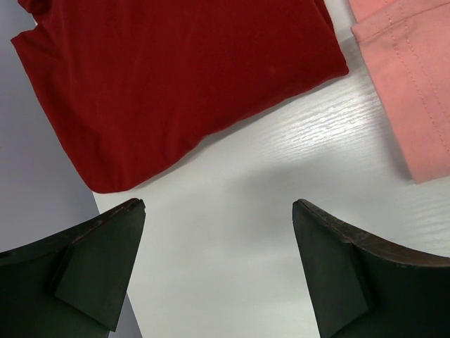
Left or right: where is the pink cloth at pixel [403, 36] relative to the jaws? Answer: right
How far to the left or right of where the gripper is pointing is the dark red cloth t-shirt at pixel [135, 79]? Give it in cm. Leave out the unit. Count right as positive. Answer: -7.0
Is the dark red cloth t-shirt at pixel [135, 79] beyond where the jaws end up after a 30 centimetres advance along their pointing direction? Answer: no
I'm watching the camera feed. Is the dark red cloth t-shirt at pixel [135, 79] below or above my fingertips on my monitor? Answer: above
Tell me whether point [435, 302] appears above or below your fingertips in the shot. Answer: below
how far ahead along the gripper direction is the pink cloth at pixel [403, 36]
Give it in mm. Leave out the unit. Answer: 67
